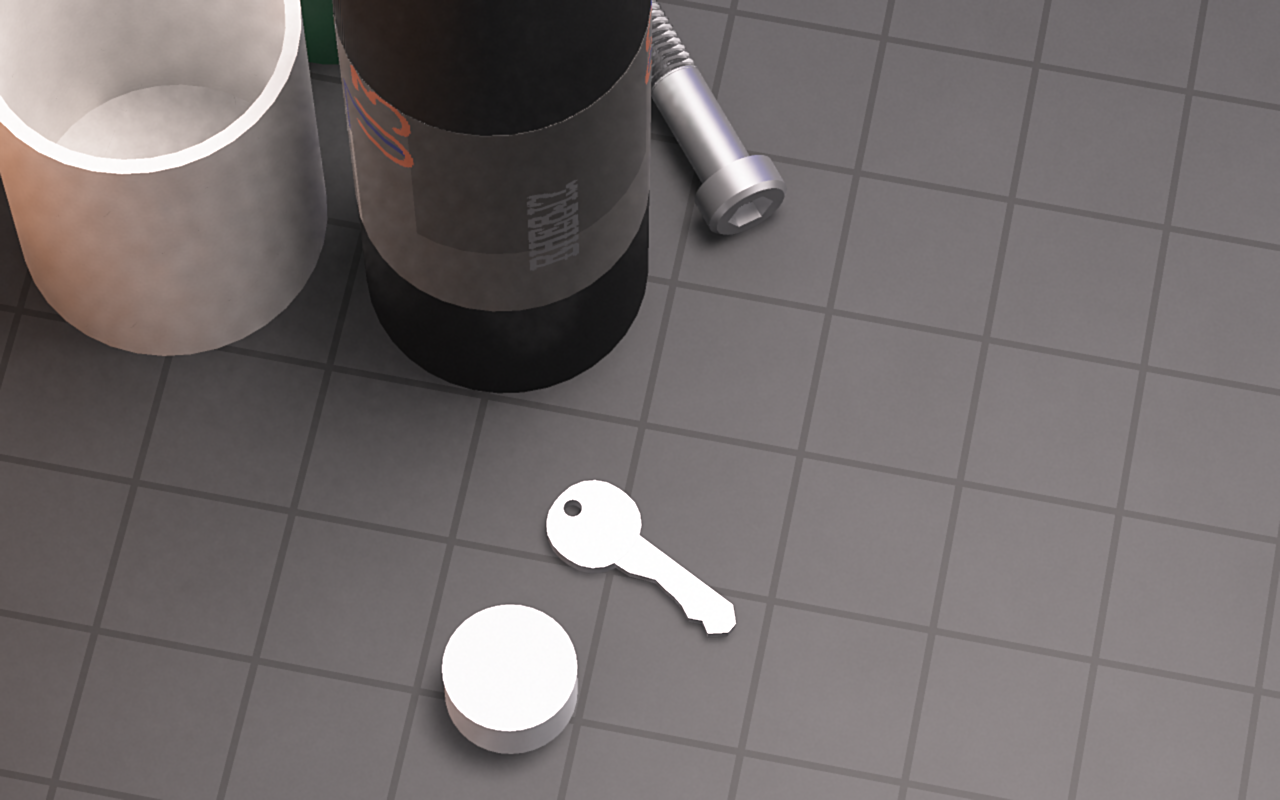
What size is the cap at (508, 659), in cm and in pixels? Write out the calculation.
Actual size ≈ 3.0 cm
Edges: (507, 605), (512, 753)
Size in pixels = √((512 − 507)² + (753 − 605)²) = 148 px
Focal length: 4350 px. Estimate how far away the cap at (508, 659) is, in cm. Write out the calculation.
Distance from the camera = focal length × actual size ÷ size in pixels = 4350 × 3.0 ÷ 148 = 88.2 cm
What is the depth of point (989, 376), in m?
0.913
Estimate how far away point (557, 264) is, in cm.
86.0
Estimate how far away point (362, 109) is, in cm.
82.4
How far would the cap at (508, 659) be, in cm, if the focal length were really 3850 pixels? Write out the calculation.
Distance from the camera = focal length × actual size ÷ size in pixels = 3850 × 3.0 ÷ 148 = 78.0 cm
